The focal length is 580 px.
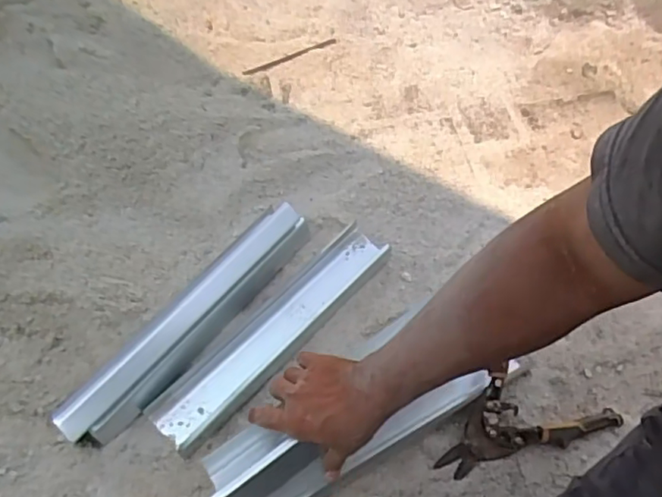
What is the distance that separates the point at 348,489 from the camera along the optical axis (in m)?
0.68

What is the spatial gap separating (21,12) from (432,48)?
31.09 inches

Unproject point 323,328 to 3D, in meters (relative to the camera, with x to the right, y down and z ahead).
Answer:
(-0.011, 0.112, 0.813)

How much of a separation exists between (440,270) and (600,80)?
1.806ft

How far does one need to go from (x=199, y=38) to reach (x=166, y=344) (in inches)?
27.40

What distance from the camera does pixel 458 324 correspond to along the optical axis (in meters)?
0.46

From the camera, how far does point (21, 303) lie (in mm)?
765

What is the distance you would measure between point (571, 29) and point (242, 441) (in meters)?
1.04

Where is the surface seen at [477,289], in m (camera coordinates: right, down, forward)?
(0.110, 0.031, 0.436)

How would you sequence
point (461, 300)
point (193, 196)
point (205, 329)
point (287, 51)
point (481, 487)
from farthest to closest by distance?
point (287, 51), point (193, 196), point (205, 329), point (481, 487), point (461, 300)

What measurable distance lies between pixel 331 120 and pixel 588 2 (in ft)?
2.11

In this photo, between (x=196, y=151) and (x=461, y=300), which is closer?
(x=461, y=300)

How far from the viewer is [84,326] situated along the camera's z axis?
2.503 feet

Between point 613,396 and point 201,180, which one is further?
point 201,180

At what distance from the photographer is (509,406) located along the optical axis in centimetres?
73.2

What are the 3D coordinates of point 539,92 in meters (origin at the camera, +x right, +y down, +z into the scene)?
(0.400, -0.300, 1.118)

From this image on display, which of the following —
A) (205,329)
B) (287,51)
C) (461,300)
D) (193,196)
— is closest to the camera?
(461,300)

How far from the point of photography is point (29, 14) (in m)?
1.08

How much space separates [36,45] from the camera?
105.6 centimetres

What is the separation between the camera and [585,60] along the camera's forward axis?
114.4 centimetres

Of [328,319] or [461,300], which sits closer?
[461,300]

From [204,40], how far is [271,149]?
323mm

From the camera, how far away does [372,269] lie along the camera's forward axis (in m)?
0.83
